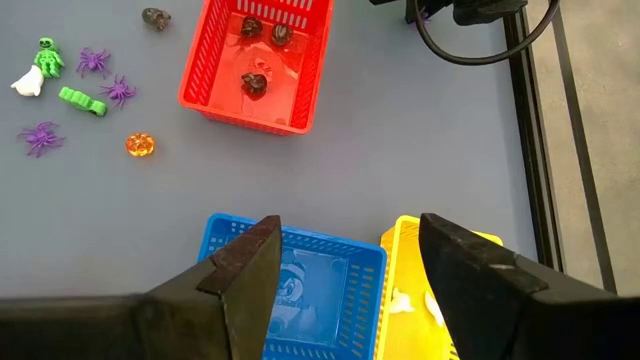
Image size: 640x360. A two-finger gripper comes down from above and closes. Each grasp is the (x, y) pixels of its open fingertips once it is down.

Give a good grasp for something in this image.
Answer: [[121, 160], [162, 130]]

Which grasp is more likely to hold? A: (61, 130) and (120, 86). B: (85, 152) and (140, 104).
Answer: A

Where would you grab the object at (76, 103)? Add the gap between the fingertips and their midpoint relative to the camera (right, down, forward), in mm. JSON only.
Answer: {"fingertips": [[79, 121], [95, 89]], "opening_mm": 34, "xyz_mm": [-211, -67, 293]}

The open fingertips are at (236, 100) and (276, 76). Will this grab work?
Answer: Yes

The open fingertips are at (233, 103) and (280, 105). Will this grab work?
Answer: No

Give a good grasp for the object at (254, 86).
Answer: [[230, 82], [277, 89]]

